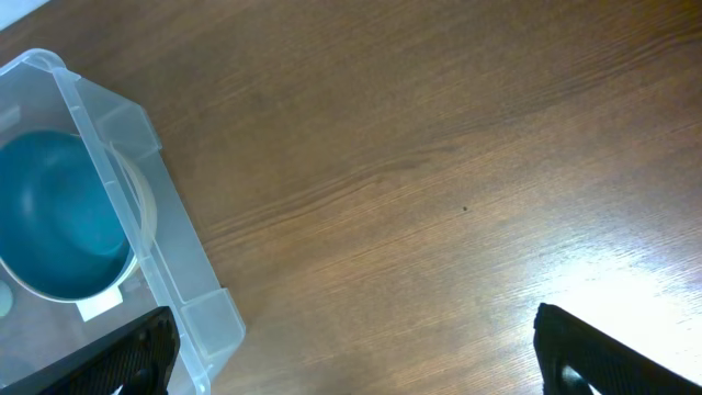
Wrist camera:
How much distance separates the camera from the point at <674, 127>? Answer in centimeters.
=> 38.4 centimeters
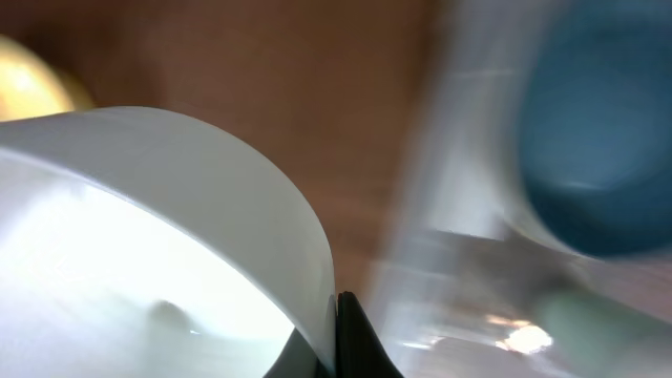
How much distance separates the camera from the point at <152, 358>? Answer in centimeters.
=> 13.3 centimeters
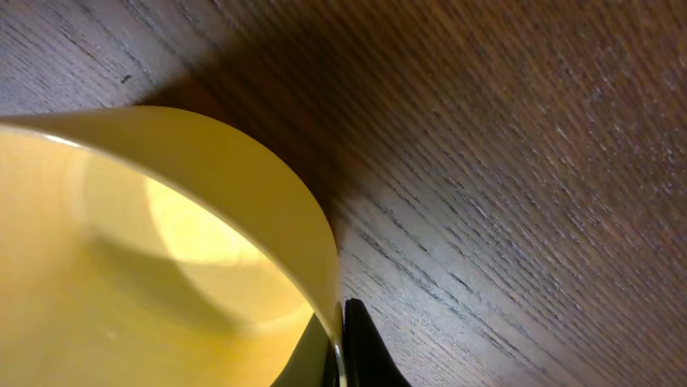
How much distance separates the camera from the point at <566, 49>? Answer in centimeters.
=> 7.8 centimeters
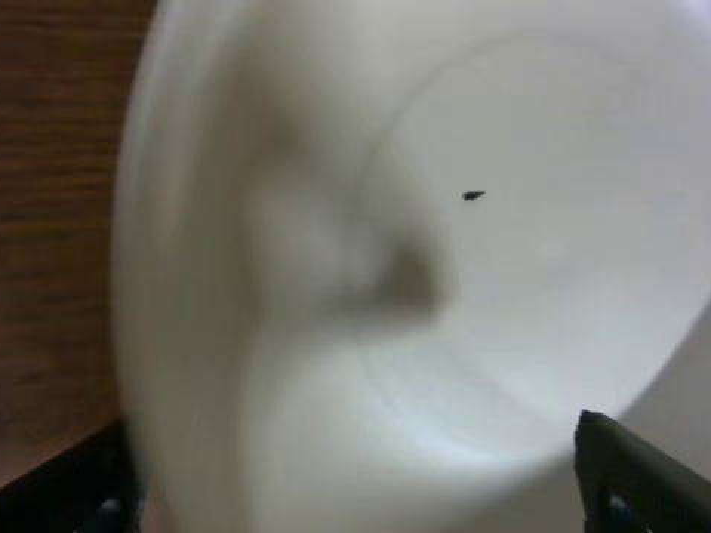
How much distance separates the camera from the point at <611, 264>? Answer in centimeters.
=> 14.4 centimeters
